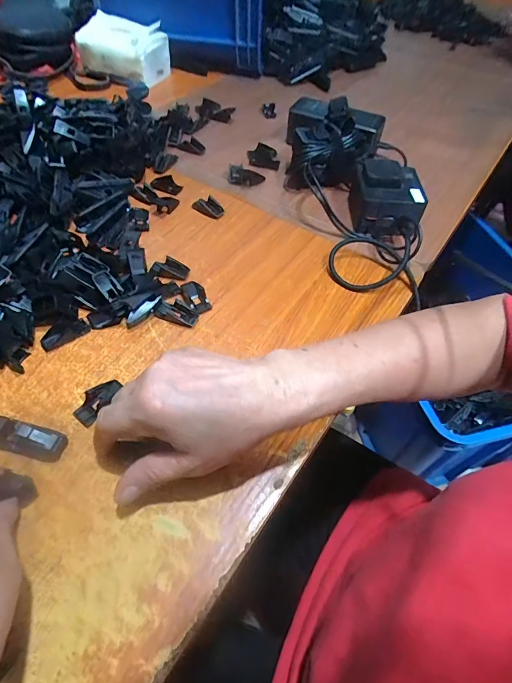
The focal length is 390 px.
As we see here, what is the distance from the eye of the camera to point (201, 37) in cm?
71.2

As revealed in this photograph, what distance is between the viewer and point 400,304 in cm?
39.2

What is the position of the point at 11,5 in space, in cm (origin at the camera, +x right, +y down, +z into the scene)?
(-44.5, -61.2, 69.7)

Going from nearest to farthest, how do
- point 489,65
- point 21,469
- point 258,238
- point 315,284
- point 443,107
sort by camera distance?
point 21,469, point 315,284, point 258,238, point 443,107, point 489,65

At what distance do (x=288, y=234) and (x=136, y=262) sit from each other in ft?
0.585

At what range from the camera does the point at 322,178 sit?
1.630 feet

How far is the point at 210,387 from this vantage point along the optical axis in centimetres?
24.4

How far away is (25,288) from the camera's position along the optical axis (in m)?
0.369

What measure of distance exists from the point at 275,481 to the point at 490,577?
13.7cm

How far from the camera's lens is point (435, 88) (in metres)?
0.753

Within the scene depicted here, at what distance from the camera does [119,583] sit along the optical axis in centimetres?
24.7

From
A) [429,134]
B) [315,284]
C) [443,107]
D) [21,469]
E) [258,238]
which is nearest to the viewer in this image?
[21,469]

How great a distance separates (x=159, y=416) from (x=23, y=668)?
15.9 cm

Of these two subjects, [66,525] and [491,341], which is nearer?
[66,525]

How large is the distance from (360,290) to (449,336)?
0.123 meters

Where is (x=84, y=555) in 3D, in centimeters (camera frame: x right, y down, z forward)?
(-11.3, 14.0, 25.5)

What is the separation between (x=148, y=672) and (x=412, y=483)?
1.149 feet

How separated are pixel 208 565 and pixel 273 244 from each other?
0.322 m

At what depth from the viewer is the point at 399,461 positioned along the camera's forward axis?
2.686ft

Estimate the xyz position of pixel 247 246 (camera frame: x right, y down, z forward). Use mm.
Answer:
(-9, -107, 437)

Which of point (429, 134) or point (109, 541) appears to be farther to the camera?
point (429, 134)

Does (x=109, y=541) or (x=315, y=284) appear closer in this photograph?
(x=109, y=541)

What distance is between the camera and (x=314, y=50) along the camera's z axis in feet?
2.484
